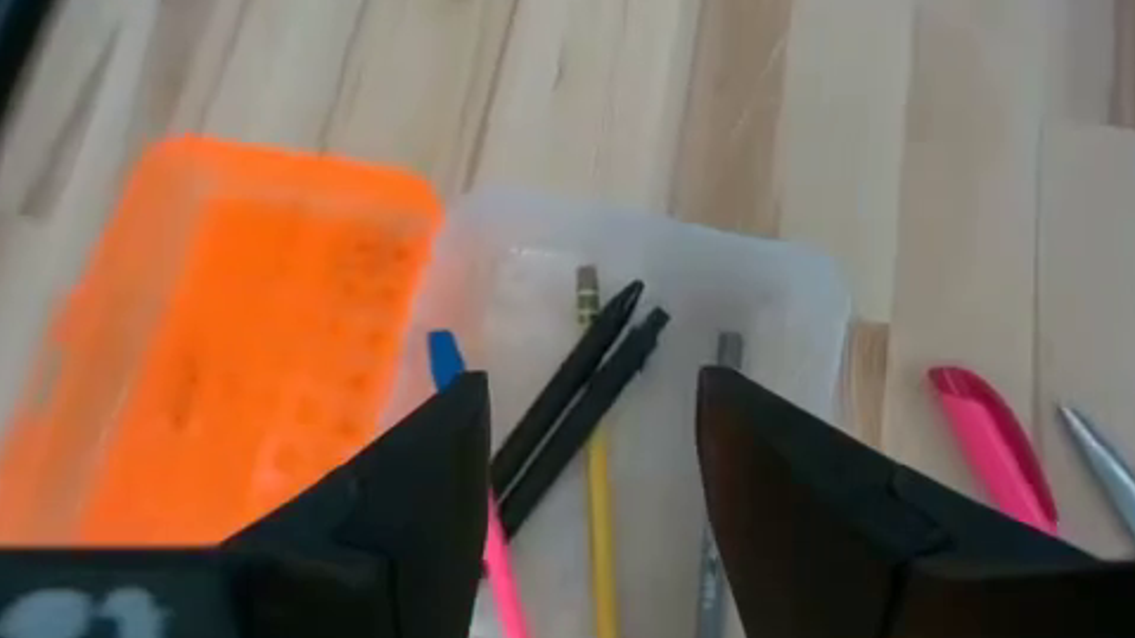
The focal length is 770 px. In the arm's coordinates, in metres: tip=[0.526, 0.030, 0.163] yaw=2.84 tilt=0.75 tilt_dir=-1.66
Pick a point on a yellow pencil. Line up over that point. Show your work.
Yellow pencil: pixel (598, 515)
Where the gripper would land: (656, 507)
Offset right in the image ≈ -0.019 m
Offset up in the image ≈ -0.003 m
Image right, in the arm's axes = (cos(yaw), sin(yaw)) = (cos(2.84), sin(2.84)) = (-0.955, 0.297)
Image up, in the arm's axes = (-sin(yaw), cos(yaw)) = (-0.297, -0.955)
Move = offset right · image right + offset up · image up = -0.019 · (-0.955, 0.297) + (-0.003) · (-0.297, -0.955) = (0.019, -0.003) m
Target = tip + move = (0.526, 0.030) + (0.019, -0.003) = (0.545, 0.027) m
Distance to move = √(0.019² + (-0.003)²) = 0.019 m
Lined up before moving (within 0.02 m)? 0.019 < 0.02, so yes
